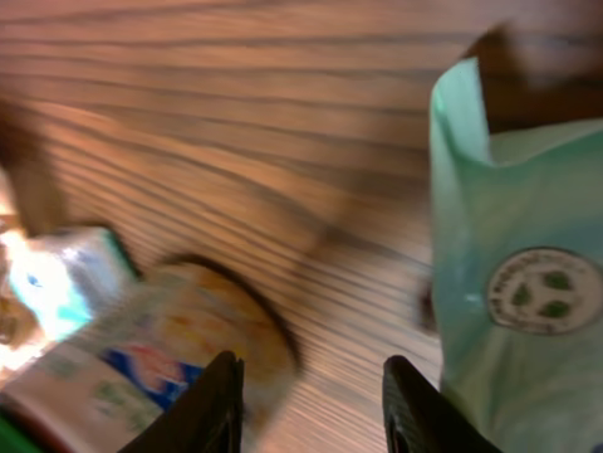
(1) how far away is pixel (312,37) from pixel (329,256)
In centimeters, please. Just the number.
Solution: 5.1
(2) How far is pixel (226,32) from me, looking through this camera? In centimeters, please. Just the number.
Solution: 8.6
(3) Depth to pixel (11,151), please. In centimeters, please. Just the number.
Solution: 16.8
